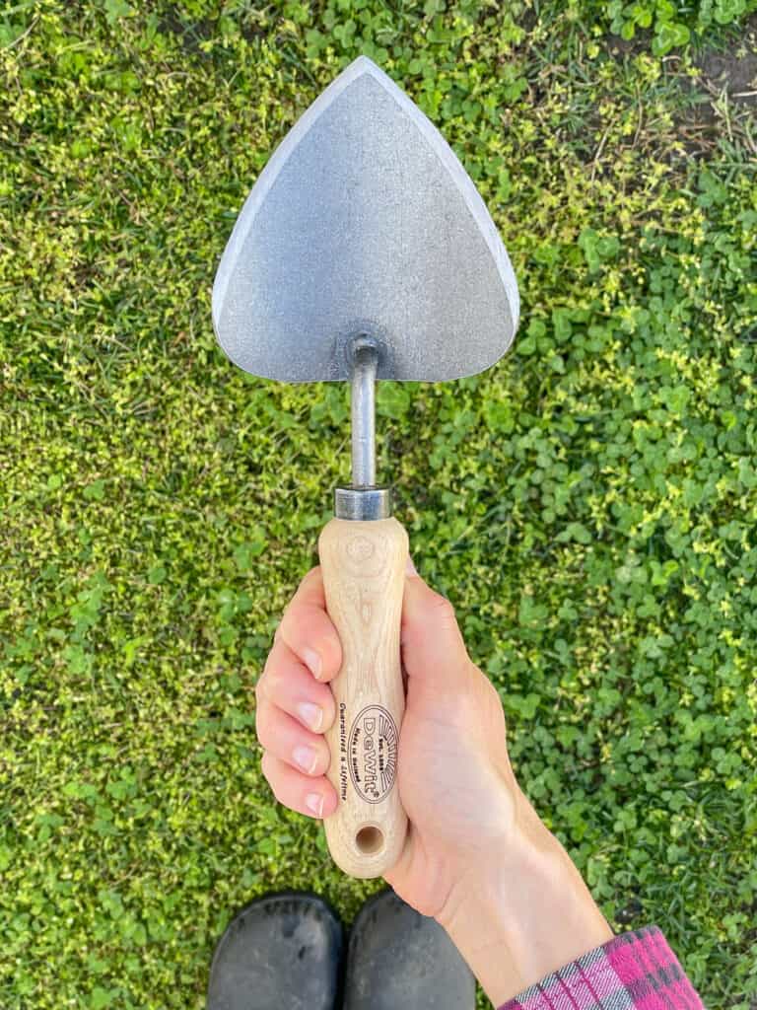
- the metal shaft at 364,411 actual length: 0.05 metres
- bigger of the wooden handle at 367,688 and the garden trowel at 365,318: the garden trowel
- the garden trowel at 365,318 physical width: 0.09 metres
